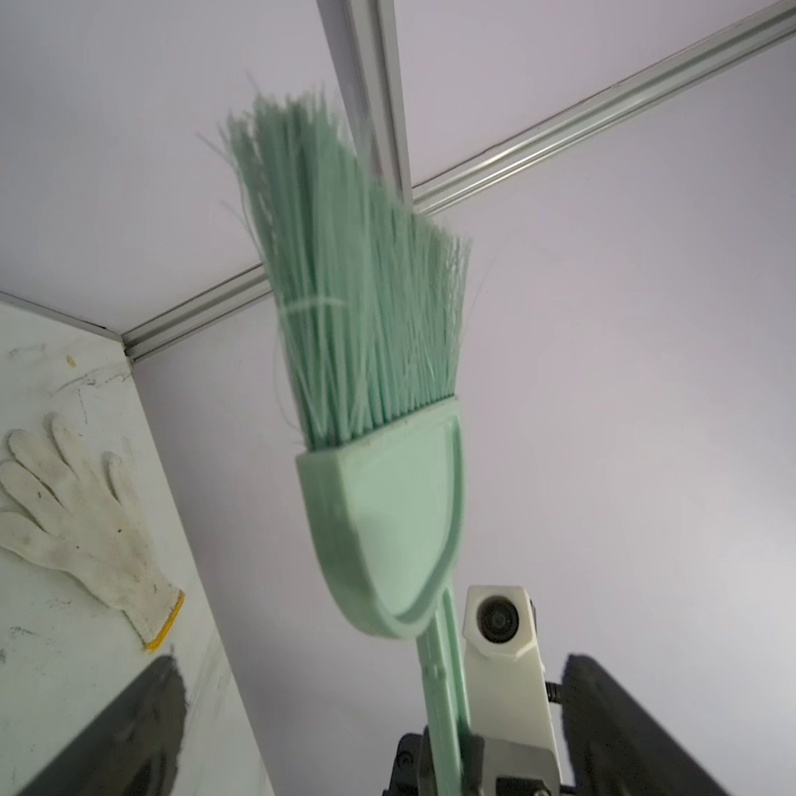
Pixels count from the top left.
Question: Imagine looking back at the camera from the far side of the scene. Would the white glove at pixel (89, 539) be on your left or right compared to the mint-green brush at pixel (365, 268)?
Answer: Right.

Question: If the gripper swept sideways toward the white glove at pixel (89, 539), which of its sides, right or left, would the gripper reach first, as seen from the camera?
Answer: Right.

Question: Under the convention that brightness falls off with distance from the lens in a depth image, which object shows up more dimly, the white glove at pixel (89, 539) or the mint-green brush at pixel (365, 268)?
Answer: The white glove.

